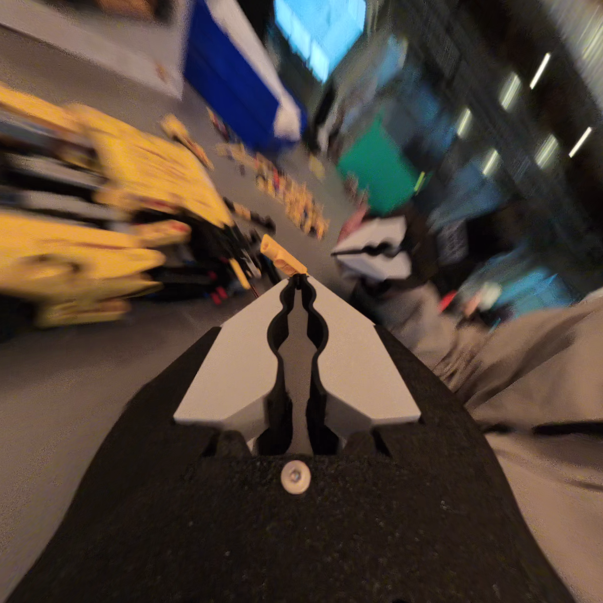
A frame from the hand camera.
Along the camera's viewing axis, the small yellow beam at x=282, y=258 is 0.142 metres out.
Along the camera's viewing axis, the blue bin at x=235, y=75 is 0.428 metres out.
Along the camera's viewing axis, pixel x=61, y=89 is 0.222 metres out.
